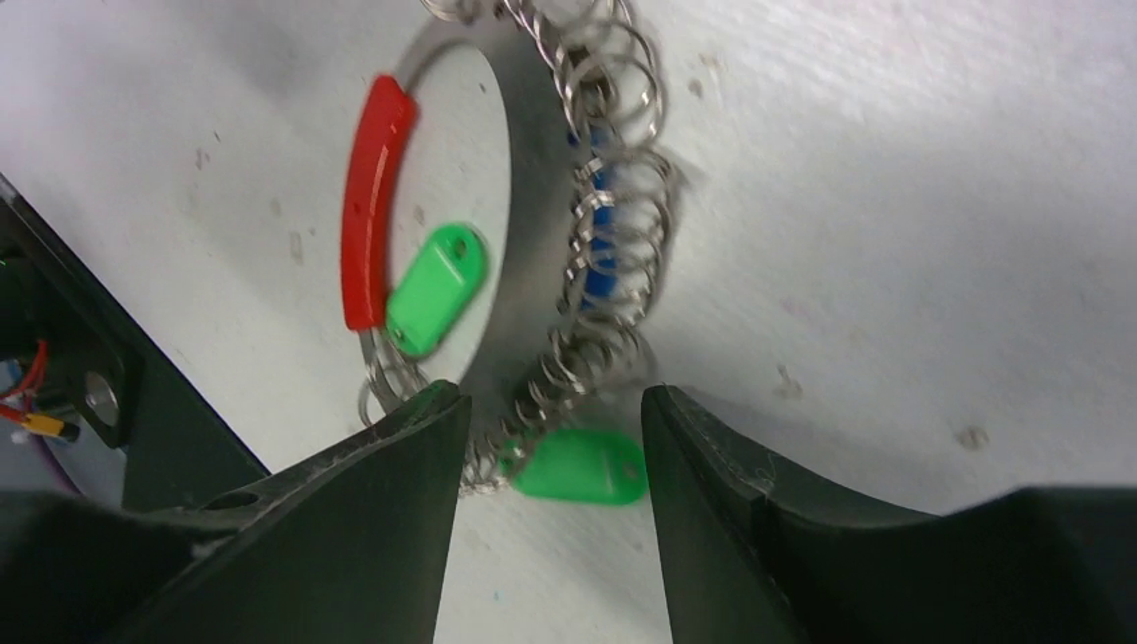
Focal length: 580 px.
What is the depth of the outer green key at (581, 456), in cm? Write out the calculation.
Actual size ≈ 2.2 cm
Edges: (578, 502), (584, 429)
Size in pixels = √((584 − 578)² + (502 − 429)²) = 73 px
Depth = focal length × actual size ÷ size in pixels = 580 × 2.2 ÷ 73 = 17.5 cm
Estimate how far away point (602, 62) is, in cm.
13.9
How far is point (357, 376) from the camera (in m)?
0.212
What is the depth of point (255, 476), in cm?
26.5
